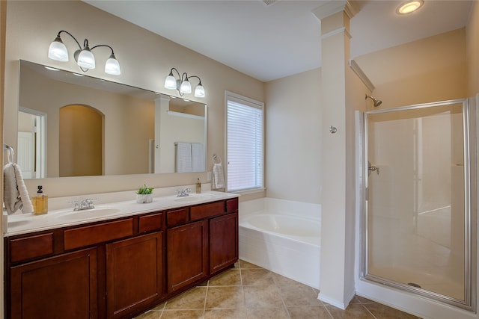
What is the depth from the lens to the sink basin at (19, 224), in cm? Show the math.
Edge pixels: (8, 224), (29, 222)
Physical size across the view ≈ 13.0 cm
Size in pixels = √((29 - 8)² + (224 - 222)²) = 21 px
Focal length ≈ 220 px
Distance = focal length × physical size / size in pixels = 220 × 13.0 / 21 = 136.2 cm
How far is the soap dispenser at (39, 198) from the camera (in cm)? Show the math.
Edge pixels: (39, 185), (39, 215)
Physical size across the view ≈ 21.8 cm
Size in pixels = 215 - 185 = 30 px
Distance = focal length × physical size / size in pixels = 220 × 21.8 / 30 = 159.9 cm
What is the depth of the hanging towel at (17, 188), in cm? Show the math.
Edge pixels: (9, 163), (25, 214)
Physical size across the view ≈ 32.7 cm
Size in pixels = √((25 - 9)² + (214 - 163)²) = 53 px
Distance = focal length × physical size / size in pixels = 220 × 32.7 / 53 = 135.7 cm
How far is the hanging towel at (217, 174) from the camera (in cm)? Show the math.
Edge pixels: (218, 163), (218, 189)
Physical size across the view ≈ 35.2 cm
Size in pixels = 189 - 163 = 26 px
Distance = focal length × physical size / size in pixels = 220 × 35.2 / 26 = 297.8 cm
